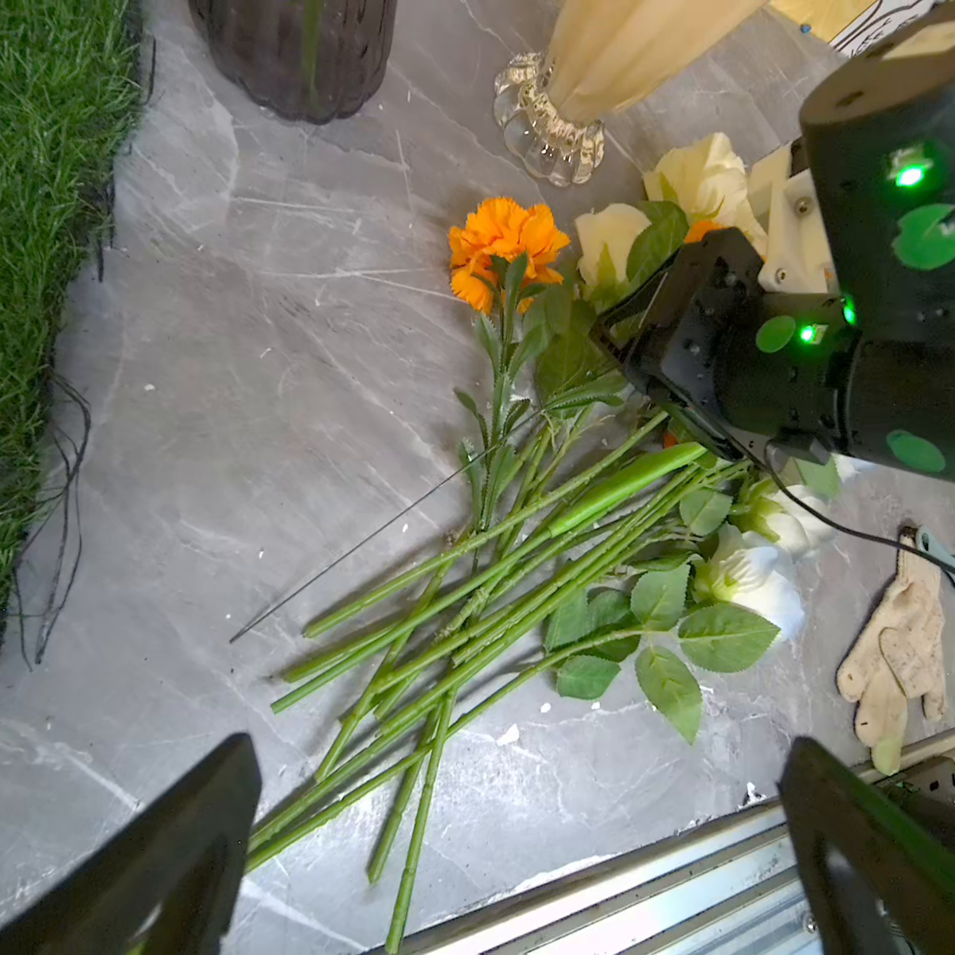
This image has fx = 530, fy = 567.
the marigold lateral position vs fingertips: Left: 0.001 m
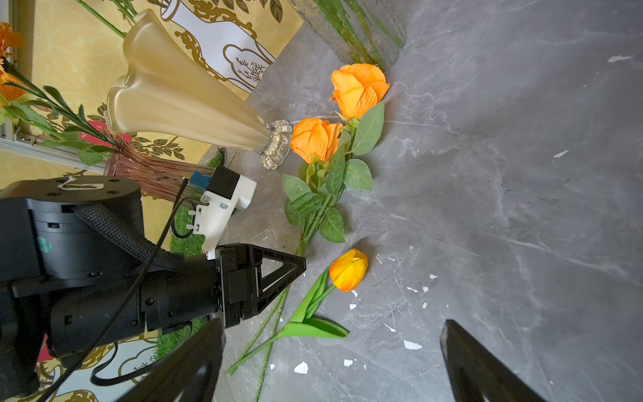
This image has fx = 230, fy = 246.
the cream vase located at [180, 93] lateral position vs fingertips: Left: 0.187 m
